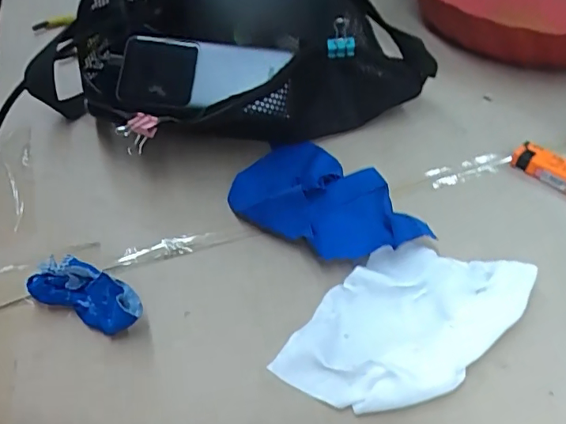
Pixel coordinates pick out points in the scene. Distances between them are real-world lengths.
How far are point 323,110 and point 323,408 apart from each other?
8.74 inches

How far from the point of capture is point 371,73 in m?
0.39

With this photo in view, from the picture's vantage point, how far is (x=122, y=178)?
1.228ft

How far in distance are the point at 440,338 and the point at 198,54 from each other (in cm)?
24.4

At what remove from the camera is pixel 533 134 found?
0.39 m

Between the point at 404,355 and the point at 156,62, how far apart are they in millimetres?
287

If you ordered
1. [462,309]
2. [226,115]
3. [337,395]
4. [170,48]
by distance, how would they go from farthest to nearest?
[170,48] > [226,115] > [462,309] > [337,395]

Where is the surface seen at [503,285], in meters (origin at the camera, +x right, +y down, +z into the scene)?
(0.122, 0.041, 0.287)

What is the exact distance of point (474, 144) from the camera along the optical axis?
1.225 ft

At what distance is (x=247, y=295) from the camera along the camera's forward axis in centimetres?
29.8

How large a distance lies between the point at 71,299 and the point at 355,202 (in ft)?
0.58

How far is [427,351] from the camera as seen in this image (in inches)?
10.26

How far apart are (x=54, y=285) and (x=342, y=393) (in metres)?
0.17

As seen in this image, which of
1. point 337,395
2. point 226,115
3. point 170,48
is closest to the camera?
point 337,395

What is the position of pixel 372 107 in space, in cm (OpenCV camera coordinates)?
(7.0, -8.1, 40.1)

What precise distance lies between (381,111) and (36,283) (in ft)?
0.90

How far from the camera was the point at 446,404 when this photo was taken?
0.812 ft

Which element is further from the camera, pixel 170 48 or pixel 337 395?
pixel 170 48

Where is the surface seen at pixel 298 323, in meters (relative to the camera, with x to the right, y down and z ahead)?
(0.008, 0.061, 0.282)

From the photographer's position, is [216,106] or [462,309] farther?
[216,106]

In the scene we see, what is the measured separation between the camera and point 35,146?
0.40 meters

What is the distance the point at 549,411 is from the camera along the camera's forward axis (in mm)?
250

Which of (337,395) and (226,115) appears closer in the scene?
(337,395)
